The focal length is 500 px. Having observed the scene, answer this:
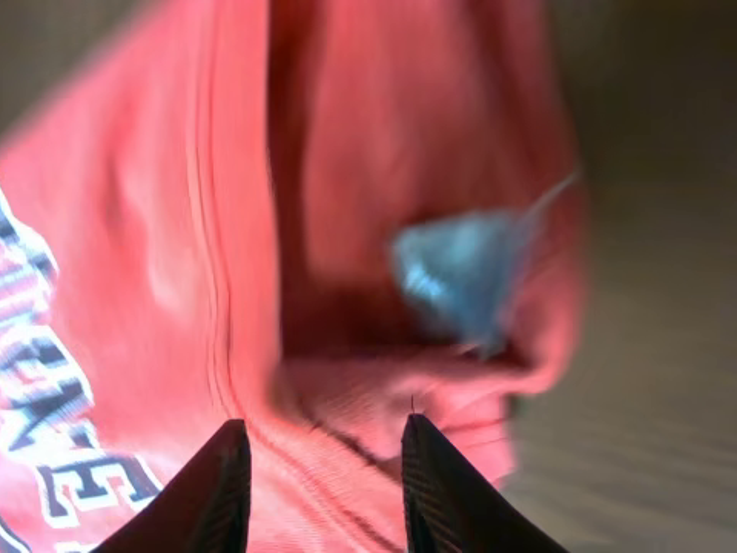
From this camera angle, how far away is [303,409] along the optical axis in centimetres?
17.5

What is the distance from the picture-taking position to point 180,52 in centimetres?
15.5

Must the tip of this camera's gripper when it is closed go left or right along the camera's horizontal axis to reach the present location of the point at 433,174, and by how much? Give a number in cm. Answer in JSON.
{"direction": "right", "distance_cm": 2.9}

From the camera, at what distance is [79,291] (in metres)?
0.171

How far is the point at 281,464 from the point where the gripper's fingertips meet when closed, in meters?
0.095

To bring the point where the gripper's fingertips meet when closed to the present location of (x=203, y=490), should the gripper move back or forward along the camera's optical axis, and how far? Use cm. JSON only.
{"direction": "back", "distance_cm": 3.0}

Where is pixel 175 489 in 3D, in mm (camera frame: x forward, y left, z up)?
(64, 26, -28)

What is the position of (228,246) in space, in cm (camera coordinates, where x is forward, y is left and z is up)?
(16.6, 4.8, 1.0)

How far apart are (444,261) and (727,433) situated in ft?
0.358

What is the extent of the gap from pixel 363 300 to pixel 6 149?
0.451 ft

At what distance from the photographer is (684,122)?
15.7cm

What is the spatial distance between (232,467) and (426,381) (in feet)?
0.338

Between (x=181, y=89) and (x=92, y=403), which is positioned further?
(x=92, y=403)

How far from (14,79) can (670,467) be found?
263 mm

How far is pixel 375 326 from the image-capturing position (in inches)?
6.75

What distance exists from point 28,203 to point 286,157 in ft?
0.311

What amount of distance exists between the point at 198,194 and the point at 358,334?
0.072m

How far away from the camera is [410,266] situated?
0.167m

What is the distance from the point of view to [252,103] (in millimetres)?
158

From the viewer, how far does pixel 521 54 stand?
154 millimetres

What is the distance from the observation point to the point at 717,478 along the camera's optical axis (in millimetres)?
177

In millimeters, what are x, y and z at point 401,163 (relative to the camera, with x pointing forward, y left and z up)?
(161, -10, 36)

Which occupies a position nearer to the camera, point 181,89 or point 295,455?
point 181,89

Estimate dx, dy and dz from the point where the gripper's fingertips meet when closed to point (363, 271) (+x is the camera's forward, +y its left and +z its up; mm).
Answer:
(74, -7, 36)
